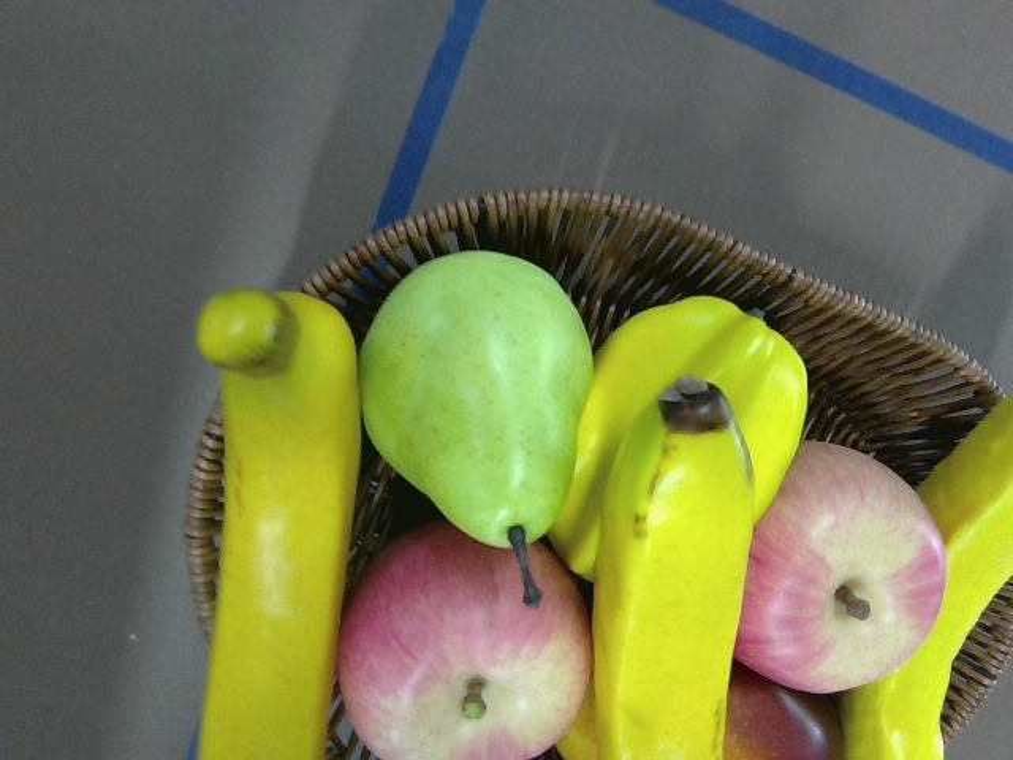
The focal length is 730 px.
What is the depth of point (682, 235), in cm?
23.0
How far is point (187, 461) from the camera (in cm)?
27.0
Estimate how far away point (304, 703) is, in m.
0.215
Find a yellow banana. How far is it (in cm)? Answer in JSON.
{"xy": [282, 349], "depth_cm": 15.7}
